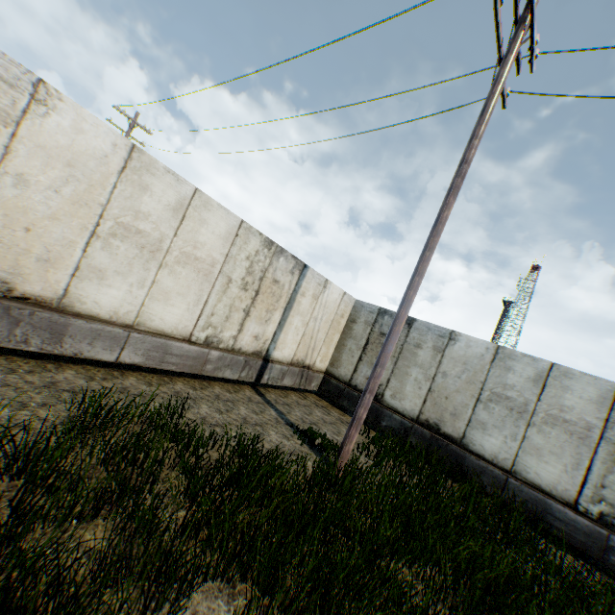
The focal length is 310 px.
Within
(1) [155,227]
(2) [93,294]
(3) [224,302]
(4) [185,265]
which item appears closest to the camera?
(2) [93,294]

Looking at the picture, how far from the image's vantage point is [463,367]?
8.72 metres

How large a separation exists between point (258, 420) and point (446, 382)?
558cm

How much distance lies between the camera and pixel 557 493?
6.93 metres

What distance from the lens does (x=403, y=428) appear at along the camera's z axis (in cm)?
912

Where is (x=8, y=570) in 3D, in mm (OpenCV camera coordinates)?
(-1953, 1714, 2006)

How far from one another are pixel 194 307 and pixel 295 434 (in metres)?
3.47

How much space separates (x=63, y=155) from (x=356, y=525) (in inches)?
251

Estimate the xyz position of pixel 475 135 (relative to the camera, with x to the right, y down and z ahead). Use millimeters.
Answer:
(3167, -3240, 5809)

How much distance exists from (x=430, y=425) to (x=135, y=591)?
8210 millimetres

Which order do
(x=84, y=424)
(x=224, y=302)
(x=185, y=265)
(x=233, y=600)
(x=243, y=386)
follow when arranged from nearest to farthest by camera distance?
(x=233, y=600), (x=84, y=424), (x=185, y=265), (x=224, y=302), (x=243, y=386)

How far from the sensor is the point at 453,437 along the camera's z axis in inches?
330

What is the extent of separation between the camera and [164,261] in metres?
5.88

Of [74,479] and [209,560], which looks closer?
[209,560]

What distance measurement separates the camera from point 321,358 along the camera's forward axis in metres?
10.8

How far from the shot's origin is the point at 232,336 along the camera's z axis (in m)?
7.60

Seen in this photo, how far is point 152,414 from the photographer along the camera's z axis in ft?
14.2

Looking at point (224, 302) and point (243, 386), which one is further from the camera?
point (243, 386)

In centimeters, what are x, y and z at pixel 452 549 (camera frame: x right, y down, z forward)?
(191, 320, 407)

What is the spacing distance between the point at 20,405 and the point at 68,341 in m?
1.61

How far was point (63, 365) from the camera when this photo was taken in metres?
5.11

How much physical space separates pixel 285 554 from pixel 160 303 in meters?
4.79

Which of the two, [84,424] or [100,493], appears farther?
[84,424]
